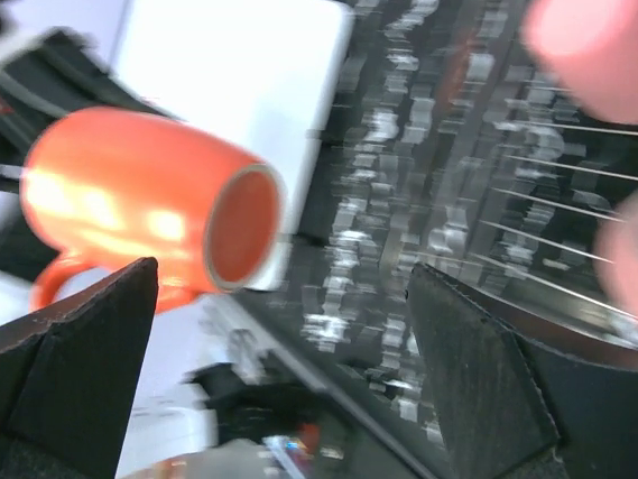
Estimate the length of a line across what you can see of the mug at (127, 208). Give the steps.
Physical size ≈ 12.1 cm
Opposite edges: (22, 206), (280, 213)
Size in pixels = √((280 - 22)² + (213 - 206)²) = 258 px
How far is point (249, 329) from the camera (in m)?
0.726
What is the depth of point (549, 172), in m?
0.372
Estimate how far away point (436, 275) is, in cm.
12.3
